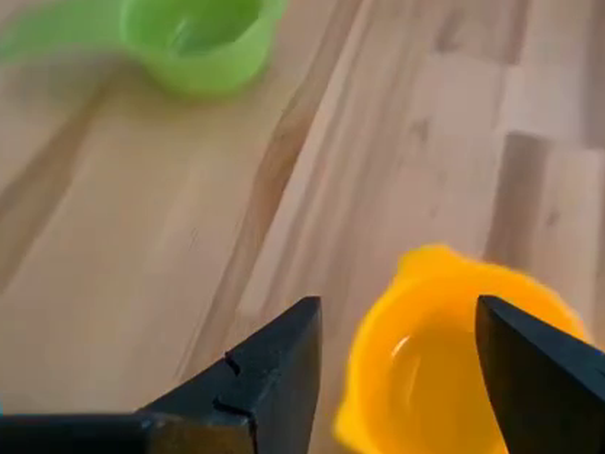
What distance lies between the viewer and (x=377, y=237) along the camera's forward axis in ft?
0.633

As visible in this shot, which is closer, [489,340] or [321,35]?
[489,340]

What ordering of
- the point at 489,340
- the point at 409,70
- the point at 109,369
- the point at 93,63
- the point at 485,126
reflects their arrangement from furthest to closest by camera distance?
the point at 93,63
the point at 409,70
the point at 485,126
the point at 109,369
the point at 489,340

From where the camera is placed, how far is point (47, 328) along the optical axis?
0.194 meters

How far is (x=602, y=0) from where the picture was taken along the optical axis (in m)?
0.237

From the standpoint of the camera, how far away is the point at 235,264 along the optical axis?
0.196 metres

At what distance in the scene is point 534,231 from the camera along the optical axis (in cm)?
18.5

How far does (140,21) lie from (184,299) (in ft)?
0.428

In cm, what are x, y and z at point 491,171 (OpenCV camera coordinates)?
(8.3, -2.4, 20.0)

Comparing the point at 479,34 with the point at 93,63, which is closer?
the point at 479,34

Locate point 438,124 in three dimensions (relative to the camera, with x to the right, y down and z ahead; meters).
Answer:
(0.064, -0.048, 0.214)

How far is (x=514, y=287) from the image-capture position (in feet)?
0.459

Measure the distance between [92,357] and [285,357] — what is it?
0.139 meters

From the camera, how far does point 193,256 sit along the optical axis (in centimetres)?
20.0

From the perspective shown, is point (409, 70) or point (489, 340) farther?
point (409, 70)

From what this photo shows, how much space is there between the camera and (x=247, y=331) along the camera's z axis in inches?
7.20

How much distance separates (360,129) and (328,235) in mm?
56

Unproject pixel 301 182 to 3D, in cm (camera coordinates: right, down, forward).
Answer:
(0.0, -2.0, 21.0)

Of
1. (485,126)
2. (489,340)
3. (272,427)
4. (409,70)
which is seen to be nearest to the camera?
(272,427)

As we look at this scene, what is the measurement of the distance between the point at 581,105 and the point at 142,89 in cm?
21.4

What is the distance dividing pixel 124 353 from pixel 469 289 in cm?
13.0

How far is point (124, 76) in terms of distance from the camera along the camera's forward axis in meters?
0.250

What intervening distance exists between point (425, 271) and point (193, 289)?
0.316 ft
